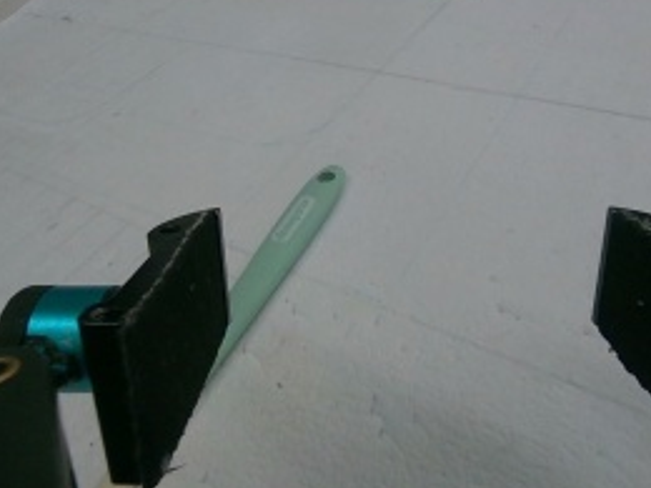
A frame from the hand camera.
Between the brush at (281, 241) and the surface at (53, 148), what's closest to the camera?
The brush at (281, 241)
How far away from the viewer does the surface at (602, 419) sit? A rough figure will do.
0.13 m
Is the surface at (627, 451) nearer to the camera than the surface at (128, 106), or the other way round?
The surface at (627, 451)
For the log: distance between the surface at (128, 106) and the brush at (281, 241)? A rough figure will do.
0.15 m
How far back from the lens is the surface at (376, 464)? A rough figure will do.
0.14 m
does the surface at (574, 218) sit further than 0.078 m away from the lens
Yes
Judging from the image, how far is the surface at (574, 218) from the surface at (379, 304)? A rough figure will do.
0.07 m
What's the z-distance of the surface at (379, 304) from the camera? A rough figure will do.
0.17 m
